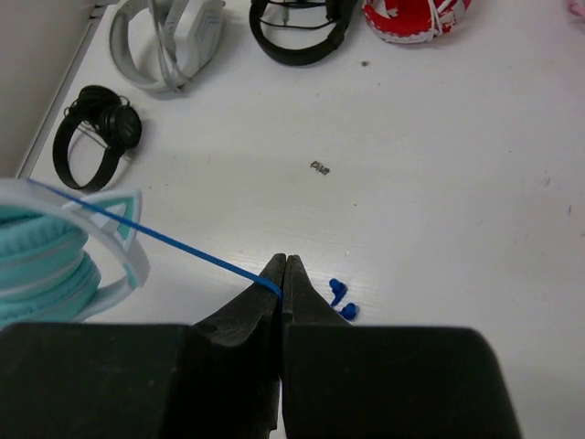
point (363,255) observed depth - 16.8in
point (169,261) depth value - 19.8in
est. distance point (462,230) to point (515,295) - 3.3in
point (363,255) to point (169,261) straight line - 10.7in
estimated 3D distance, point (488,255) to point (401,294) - 4.0in
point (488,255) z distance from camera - 15.2in
